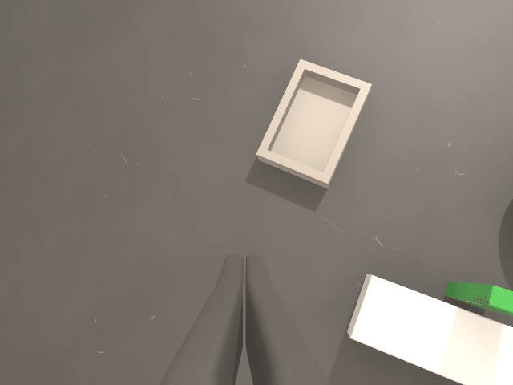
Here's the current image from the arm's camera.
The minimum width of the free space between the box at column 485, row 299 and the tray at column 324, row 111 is 116 mm.
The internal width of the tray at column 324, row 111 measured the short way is 49 mm.
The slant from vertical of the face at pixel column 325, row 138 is 90 deg.
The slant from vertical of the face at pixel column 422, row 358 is 90 deg.
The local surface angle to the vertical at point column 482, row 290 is 0 deg.
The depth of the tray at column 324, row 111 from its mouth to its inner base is 13 mm.
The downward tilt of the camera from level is 77 deg.
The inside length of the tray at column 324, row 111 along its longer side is 75 mm.
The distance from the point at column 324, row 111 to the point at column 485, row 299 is 185 mm.
